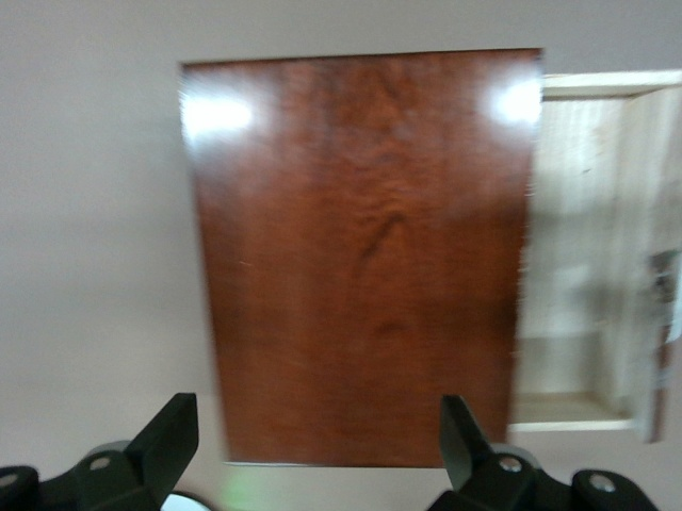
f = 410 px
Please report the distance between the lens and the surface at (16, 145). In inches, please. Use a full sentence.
Relative to the camera, the surface at (16, 145) sits at a depth of 20.9 in.

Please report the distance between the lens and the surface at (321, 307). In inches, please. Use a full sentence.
Relative to the camera, the surface at (321, 307) sits at a depth of 13.2 in.

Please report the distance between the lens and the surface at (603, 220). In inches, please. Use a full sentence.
Relative to the camera, the surface at (603, 220) sits at a depth of 15.6 in.

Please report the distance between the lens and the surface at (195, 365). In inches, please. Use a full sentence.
Relative to the camera, the surface at (195, 365) sits at a depth of 23.5 in.

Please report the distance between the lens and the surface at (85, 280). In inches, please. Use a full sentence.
Relative to the camera, the surface at (85, 280) sits at a depth of 22.5 in.

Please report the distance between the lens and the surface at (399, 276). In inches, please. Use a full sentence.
Relative to the camera, the surface at (399, 276) sits at a depth of 12.8 in.

